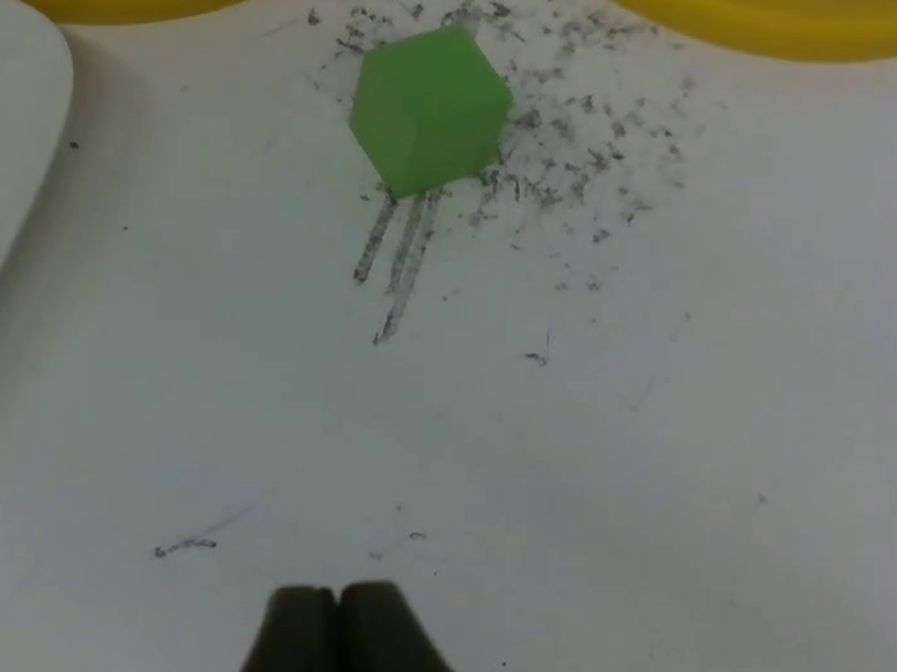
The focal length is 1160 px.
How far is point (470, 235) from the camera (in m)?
0.360
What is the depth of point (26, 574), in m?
0.296
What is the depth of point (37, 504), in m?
0.305
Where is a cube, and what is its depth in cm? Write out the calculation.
Pixel: (433, 93)
Endpoints: (355, 135), (504, 84)
Span in the image = √((504 - 355)² + (135 - 84)²) = 157 px
Physical span ≈ 4.9 cm
Distance from the camera = focal length × physical span / span in the image = 1160 × 4.9 / 157 = 36.2 cm
